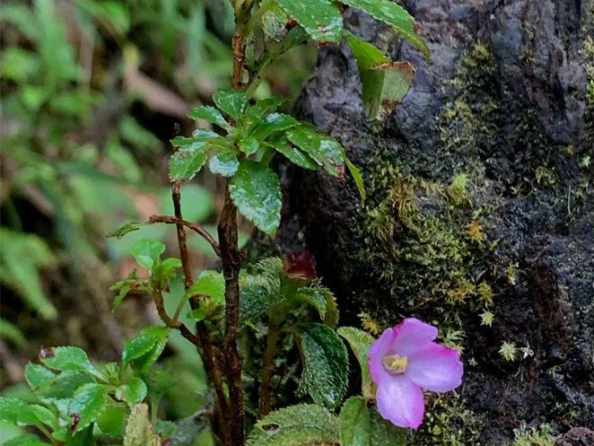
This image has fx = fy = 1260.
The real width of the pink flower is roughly 3 cm.
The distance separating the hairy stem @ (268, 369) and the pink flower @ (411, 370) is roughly 7 cm.
